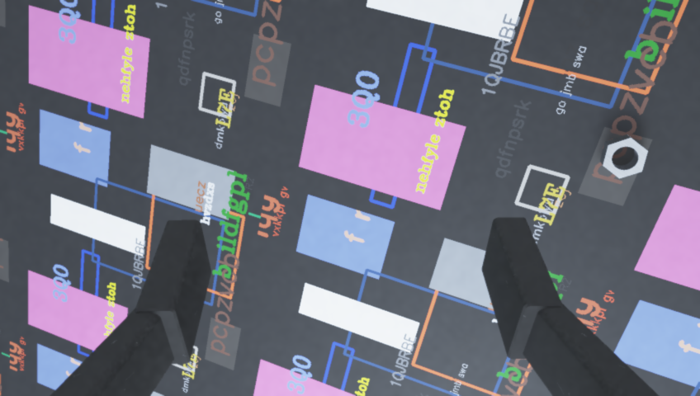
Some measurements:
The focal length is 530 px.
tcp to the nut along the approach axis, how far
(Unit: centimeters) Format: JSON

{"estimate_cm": 7.4}

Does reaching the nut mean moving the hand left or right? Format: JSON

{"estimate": "right"}

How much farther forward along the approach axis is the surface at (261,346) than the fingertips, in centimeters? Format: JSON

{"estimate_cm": 8.5}

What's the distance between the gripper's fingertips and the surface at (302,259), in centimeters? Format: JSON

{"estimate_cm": 14.7}

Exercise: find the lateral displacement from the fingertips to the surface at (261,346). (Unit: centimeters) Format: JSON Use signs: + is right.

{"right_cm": -5.2}

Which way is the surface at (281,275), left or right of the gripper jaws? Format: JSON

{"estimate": "left"}

